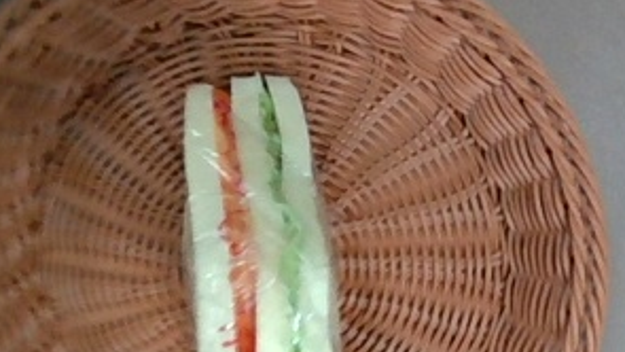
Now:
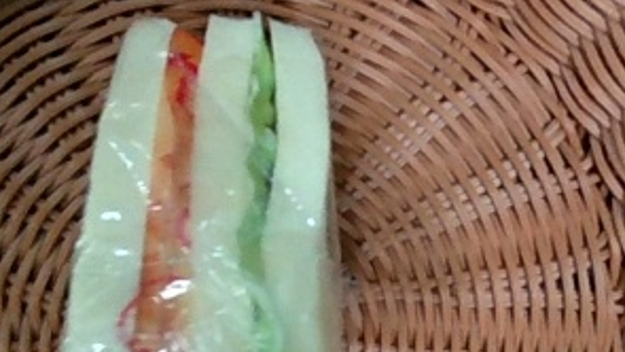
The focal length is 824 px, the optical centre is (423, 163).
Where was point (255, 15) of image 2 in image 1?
[256, 75]
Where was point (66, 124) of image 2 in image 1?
[156, 153]
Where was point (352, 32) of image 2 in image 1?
[312, 76]
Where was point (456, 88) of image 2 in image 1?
[378, 99]
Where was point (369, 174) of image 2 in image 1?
[335, 158]
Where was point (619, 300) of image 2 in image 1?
[499, 212]
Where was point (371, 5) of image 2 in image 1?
[320, 58]
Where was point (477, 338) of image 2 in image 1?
[415, 246]
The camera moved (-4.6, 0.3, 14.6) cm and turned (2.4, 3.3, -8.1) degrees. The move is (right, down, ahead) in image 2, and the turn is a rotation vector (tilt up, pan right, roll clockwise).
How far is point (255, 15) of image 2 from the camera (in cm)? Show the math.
Match in image 1: (256, 75)
Lens distortion: small
Without the rotation = (256, 75) rotated by (-2.4, -3.3, 8.1) degrees = (219, 83)
Shift in y = 83 - 15 = 68 px
Pixels from centre = 83 - 163 = -80 px
Depth = (focal length * move down - pixels from centre * move ahead) / shift = (824 * 0.3 - (-80) * 14.6) / 68 = (247.2 - (-1168)) / 68 = 1415.2 / 68 = 20.8 cm
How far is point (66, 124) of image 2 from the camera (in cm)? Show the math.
Match in image 1: (156, 153)
Lens distortion: small
Without the rotation = (156, 153) rotated by (-2.4, -3.3, 8.1) degrees = (105, 146)
Shift in x = 105 - 66 = 39 px
Pixels from centre = 105 - 423 = -318 px
Depth = (focal length * move right - pixels from centre * move ahead) / shift = (824 * (-4.6) - (-318) * 14.6) / 39 = (-3790.4 - (-4642.8)) / 39 = 852.4 / 39 = 21.9 cm
